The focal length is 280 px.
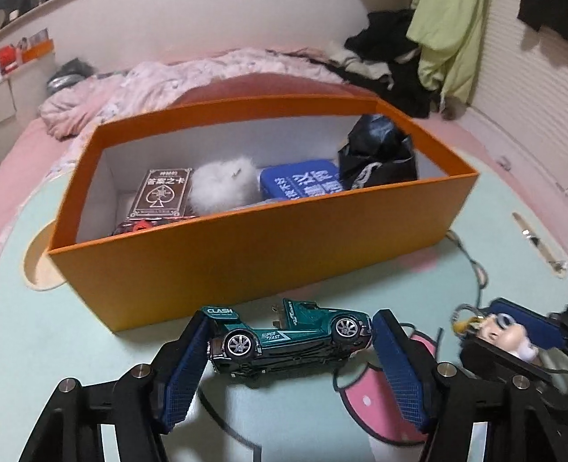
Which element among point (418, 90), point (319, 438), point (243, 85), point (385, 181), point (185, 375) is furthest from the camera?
point (418, 90)

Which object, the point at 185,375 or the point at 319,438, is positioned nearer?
the point at 185,375

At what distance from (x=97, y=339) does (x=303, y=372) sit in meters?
0.119

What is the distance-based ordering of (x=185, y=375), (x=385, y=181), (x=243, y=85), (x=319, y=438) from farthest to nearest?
(x=243, y=85), (x=385, y=181), (x=319, y=438), (x=185, y=375)

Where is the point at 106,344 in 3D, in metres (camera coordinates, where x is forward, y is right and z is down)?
(0.124, -0.102, 0.064)

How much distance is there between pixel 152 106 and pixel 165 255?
0.643 meters

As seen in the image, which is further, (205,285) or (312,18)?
(312,18)

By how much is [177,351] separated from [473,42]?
4.111 feet

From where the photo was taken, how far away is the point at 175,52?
1071 millimetres

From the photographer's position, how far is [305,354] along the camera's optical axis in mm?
108

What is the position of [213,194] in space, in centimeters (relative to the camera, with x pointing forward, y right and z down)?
(18.1, -4.8, -2.5)

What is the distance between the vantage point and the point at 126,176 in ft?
0.641

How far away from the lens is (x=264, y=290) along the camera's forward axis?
149 mm

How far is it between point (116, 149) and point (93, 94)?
0.900 m

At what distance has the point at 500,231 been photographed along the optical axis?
213 millimetres

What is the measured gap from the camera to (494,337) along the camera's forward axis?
0.361 ft

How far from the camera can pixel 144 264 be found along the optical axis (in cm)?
10.2

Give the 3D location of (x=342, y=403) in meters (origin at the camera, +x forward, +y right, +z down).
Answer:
(0.114, 0.028, 0.085)

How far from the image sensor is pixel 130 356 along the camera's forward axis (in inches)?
4.78

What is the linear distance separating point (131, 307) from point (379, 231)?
0.138 m

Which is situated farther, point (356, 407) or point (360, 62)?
point (360, 62)

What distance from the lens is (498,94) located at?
728mm

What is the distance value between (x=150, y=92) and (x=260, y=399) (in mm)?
739
